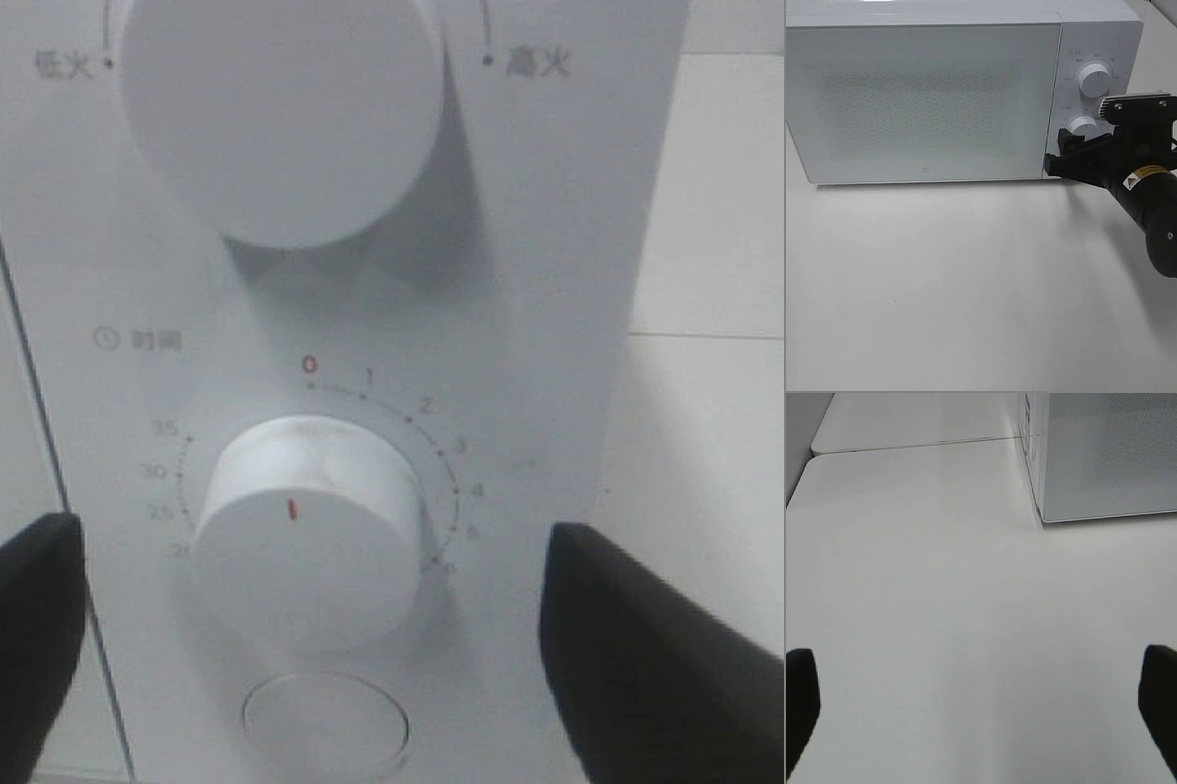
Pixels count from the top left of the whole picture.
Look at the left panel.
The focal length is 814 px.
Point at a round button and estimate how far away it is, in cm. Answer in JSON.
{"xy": [324, 719], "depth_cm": 16.9}
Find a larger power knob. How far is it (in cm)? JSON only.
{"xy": [281, 97], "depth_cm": 8.7}
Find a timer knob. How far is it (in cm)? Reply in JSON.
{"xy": [309, 530], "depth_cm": 12.1}
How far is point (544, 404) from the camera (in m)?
0.12
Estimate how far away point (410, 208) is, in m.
0.11
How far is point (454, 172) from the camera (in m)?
0.10
